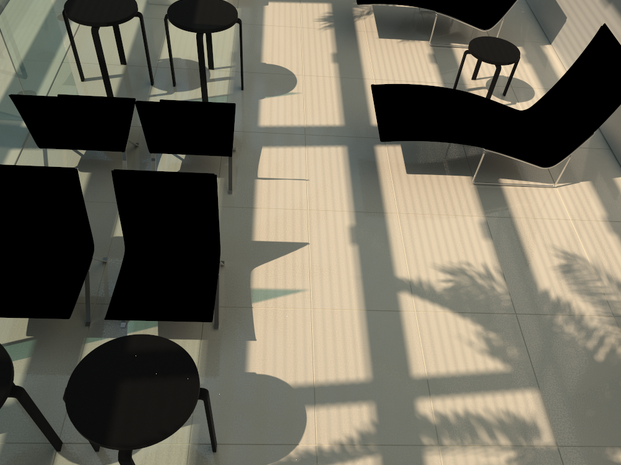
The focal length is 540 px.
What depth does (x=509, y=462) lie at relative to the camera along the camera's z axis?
3.35 meters

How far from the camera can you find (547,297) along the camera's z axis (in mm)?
4429

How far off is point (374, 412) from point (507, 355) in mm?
1166

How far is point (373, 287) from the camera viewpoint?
437 cm

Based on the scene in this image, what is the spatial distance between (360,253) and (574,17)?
4.76 meters

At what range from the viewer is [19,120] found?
5.27 meters

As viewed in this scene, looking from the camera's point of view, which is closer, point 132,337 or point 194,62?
point 132,337

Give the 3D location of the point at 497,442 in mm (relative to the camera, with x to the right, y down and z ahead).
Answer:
(1263, 1399, 3451)

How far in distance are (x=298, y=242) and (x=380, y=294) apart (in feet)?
2.81

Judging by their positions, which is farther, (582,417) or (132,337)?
(582,417)

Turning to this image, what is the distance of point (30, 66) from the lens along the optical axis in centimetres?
523

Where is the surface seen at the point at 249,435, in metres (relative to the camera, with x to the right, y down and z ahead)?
(-0.40, 1.32, 3.36)

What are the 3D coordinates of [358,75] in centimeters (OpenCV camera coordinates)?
(56, -179, 672)

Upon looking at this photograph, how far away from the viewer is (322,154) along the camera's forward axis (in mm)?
5578

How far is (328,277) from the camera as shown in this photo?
4408mm

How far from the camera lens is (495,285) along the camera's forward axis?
4.49 meters

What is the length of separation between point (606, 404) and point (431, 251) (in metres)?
1.81

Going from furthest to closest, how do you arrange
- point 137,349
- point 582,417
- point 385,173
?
point 385,173 > point 582,417 > point 137,349

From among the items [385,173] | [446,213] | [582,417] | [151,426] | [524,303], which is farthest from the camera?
[385,173]

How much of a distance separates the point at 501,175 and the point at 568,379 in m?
2.35

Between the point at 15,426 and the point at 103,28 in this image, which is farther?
the point at 103,28

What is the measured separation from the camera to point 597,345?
4.11 metres

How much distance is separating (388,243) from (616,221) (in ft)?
7.40
